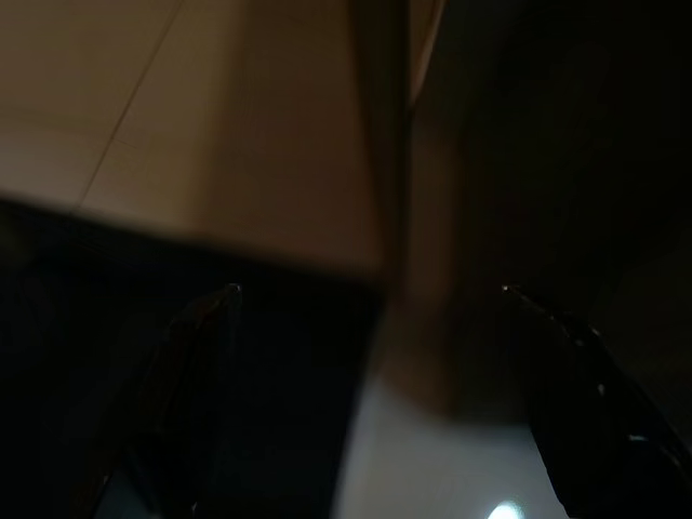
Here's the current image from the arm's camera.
Compared with the spot at 127,74, is the spot at 66,231 farther from the camera? Reply YES or NO. -> NO.
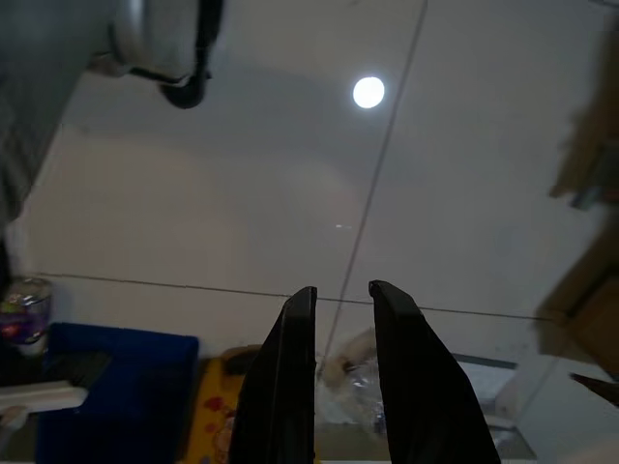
Compared with the spot at 364,219, is the spot at 147,27 farther from the camera? Reply YES or NO. -> NO.
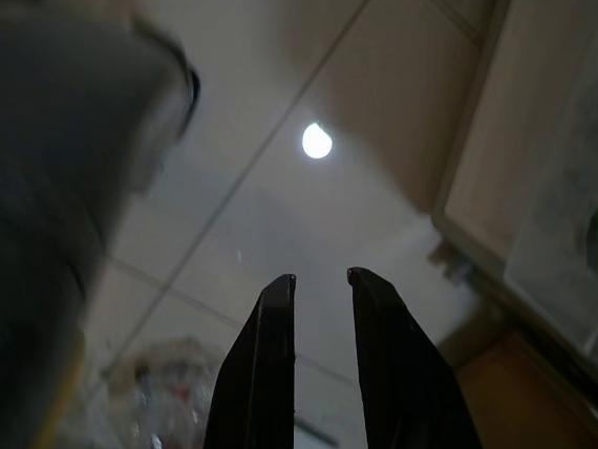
Compared with the spot at 368,189, is the spot at 446,370 farther from the camera? Reply YES or NO. -> NO.
